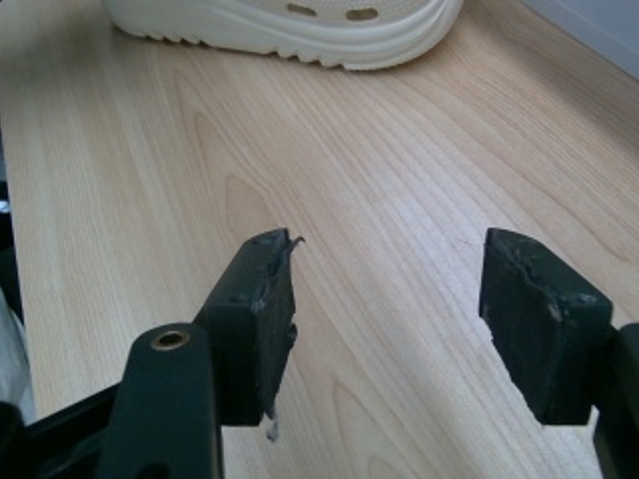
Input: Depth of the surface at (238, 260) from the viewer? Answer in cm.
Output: Approx. 8.8cm
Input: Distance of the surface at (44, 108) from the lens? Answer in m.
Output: Approx. 0.319m
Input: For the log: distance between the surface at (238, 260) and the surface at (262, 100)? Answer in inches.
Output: Approx. 7.8in
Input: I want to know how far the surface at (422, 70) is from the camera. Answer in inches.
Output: Approx. 9.7in
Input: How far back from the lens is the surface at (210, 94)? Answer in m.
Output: Approx. 0.281m
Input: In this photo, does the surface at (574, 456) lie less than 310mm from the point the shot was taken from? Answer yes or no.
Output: Yes
